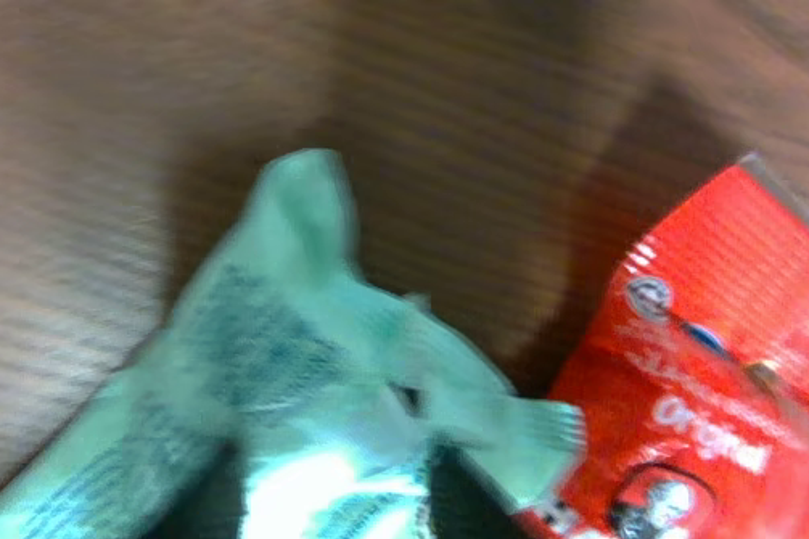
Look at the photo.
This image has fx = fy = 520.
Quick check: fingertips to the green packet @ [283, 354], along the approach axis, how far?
0.8 centimetres.
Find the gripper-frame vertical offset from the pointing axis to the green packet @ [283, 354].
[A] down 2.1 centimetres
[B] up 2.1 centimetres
[B]
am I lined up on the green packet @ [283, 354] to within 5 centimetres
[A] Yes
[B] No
[A]
